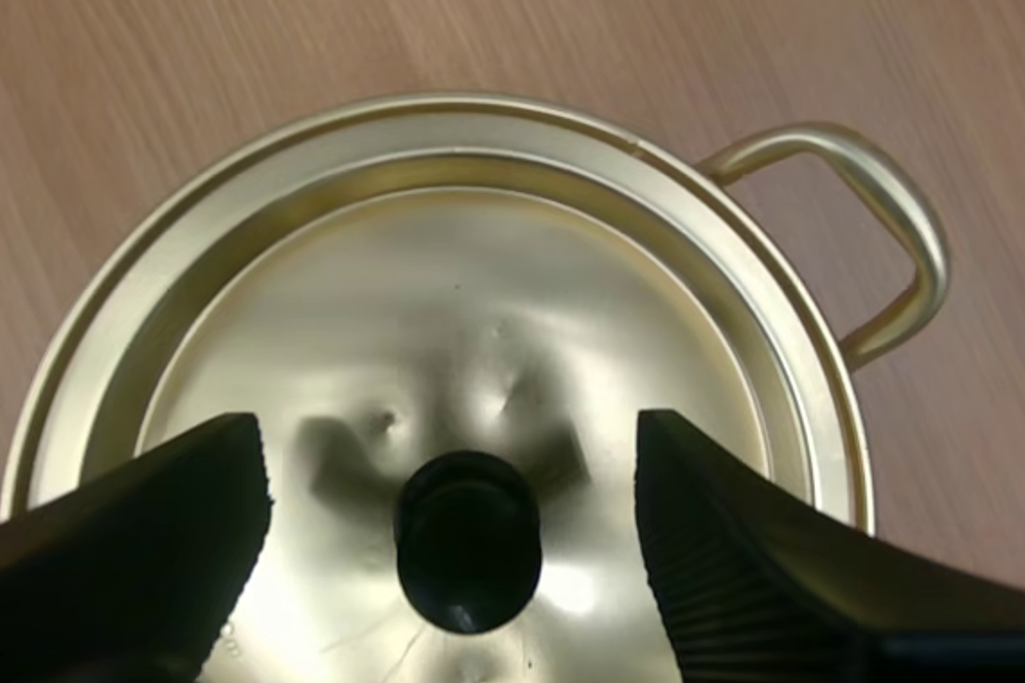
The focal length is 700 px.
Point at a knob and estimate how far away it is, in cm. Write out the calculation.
Position in the image: (468, 538)
Endpoints: (463, 451), (473, 632)
Size in the image = √((473 − 463)² + (632 − 451)²) = 181 px
True size ≈ 3.0 cm
Depth = focal length × true size ÷ size in the image = 700 × 3.0 ÷ 181 = 11.6 cm
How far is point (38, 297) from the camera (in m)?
0.207
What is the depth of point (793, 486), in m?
0.148
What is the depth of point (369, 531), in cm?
14.1
